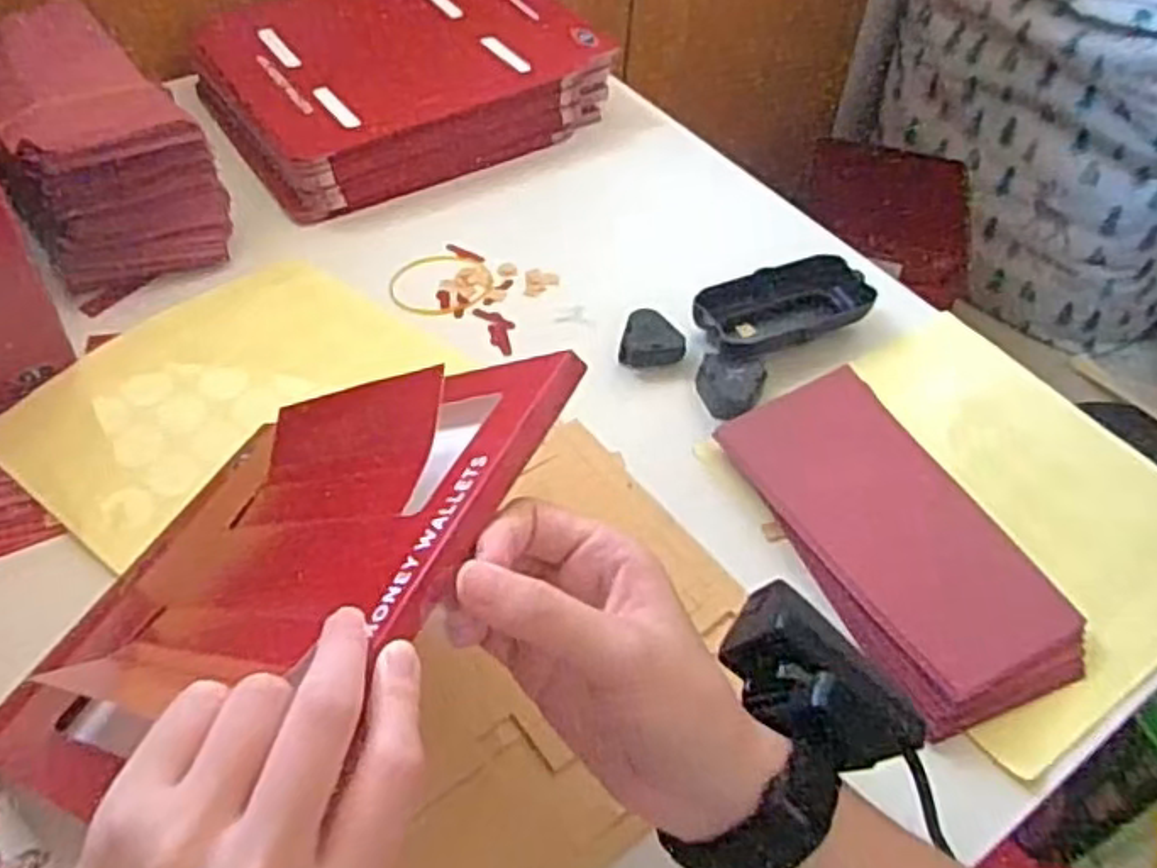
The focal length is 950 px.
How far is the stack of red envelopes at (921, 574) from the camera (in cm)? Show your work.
Edges: (783, 393), (1031, 703)
Real size ≈ 20.1 cm
Size in pixels = √((1031 - 783)² + (703 - 393)²) = 397 px
Distance = focal length × real size / size in pixels = 950 × 20.1 / 397 = 48.1 cm
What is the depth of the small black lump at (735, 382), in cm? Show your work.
Edges: (695, 381), (766, 381)
Real size ≈ 4.1 cm
Size in pixels = 766 - 695 = 71 px
Distance = focal length × real size / size in pixels = 950 × 4.1 / 71 = 54.9 cm
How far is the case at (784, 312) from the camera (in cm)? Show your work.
Edges: (701, 331), (873, 285)
Real size ≈ 11.0 cm
Size in pixels = √((873 - 701)² + (331 - 285)²) = 178 px
Distance = focal length × real size / size in pixels = 950 × 11.0 / 178 = 58.7 cm
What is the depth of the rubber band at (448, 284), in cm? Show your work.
Edges: (390, 300), (499, 269)
Real size ≈ 7.2 cm
Size in pixels = √((499 - 390)² + (300 - 269)²) = 113 px
Distance = focal length × real size / size in pixels = 950 × 7.2 / 113 = 60.5 cm
